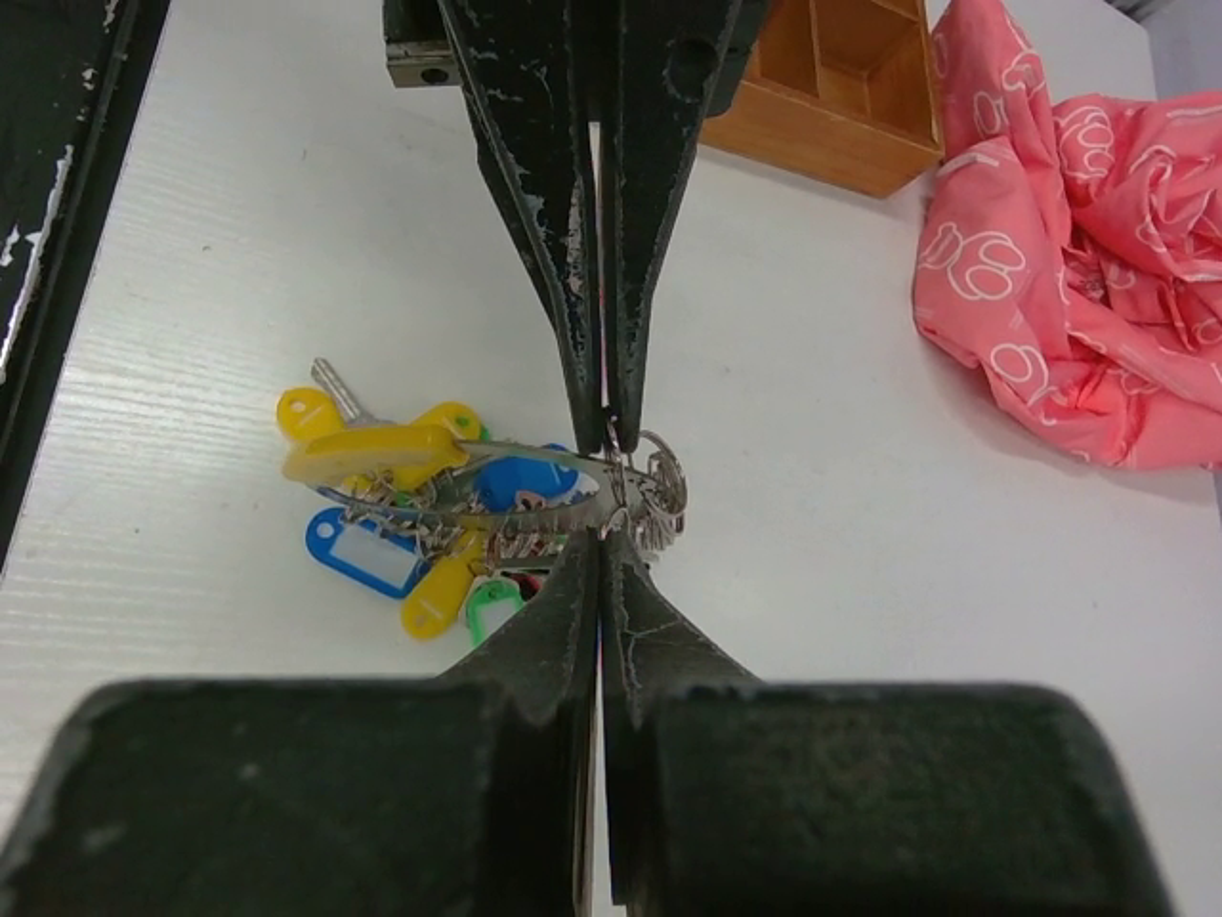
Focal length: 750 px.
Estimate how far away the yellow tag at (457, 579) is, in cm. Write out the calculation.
Physical size ~ 4.1 cm
Edges: (409, 633), (484, 549)
Size in pixels = sqrt((484 - 409)**2 + (633 - 549)**2) = 113 px
Depth = focal length * physical size / size in pixels = 750 * 4.1 / 113 = 27.2 cm
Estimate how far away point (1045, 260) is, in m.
0.421
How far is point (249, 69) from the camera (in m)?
0.301
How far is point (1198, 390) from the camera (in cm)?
44.0
